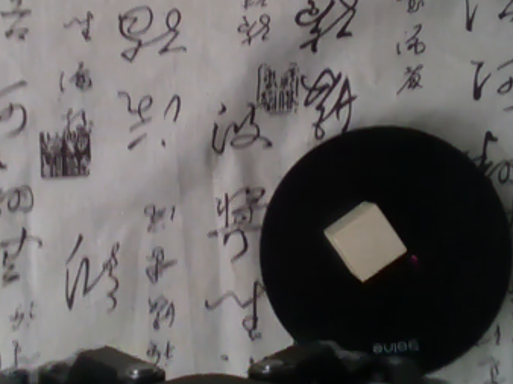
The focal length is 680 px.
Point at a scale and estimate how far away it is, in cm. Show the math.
Pixel: (442, 305)
Opposite edges: (266, 214), (510, 272)
Size in the image = √((510 - 266)² + (272 - 214)²) = 251 px
Actual size ≈ 14.8 cm
Distance = focal length · actual size / size in the image = 680 · 14.8 / 251 = 40.1 cm
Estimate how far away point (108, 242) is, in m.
0.423
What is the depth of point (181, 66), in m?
0.419
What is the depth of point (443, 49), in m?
0.422
